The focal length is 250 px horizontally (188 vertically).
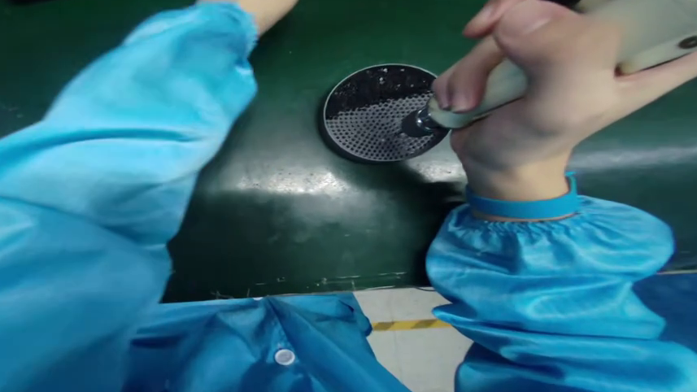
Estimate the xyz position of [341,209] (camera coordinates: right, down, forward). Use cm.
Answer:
(-0.8, 1.8, 27.3)

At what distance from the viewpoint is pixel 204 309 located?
0.287 m

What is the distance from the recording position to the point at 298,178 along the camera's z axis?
26.0cm

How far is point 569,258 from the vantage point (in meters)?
0.231

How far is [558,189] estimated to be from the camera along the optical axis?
223 mm

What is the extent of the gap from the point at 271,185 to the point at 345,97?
128 mm

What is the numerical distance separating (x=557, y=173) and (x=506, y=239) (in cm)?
6.8

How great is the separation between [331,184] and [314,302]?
0.848 feet

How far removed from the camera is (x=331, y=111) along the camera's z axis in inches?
10.25

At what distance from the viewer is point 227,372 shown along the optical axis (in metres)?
0.194

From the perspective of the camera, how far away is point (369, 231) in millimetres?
282

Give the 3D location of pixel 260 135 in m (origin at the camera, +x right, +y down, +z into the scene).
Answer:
(-0.086, -0.083, 0.253)

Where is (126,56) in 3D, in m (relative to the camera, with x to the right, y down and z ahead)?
(-0.095, -0.086, 0.090)

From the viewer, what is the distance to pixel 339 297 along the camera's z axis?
452mm

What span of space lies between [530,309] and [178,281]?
28.8 centimetres

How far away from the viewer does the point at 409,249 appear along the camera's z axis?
0.969 feet
